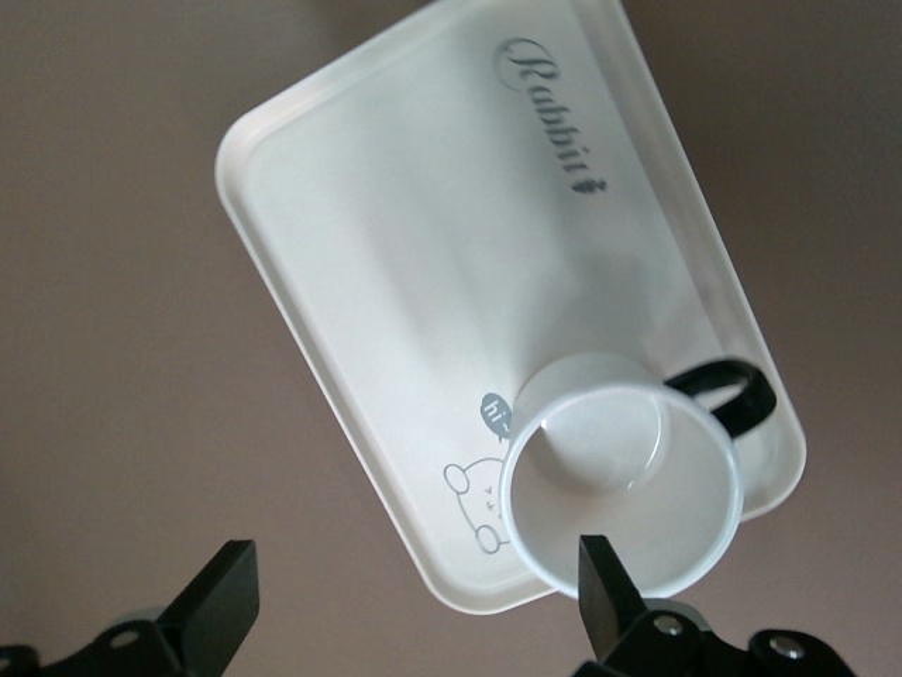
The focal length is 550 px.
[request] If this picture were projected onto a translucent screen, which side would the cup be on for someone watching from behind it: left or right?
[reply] Left.
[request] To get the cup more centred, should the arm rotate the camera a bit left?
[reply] No.
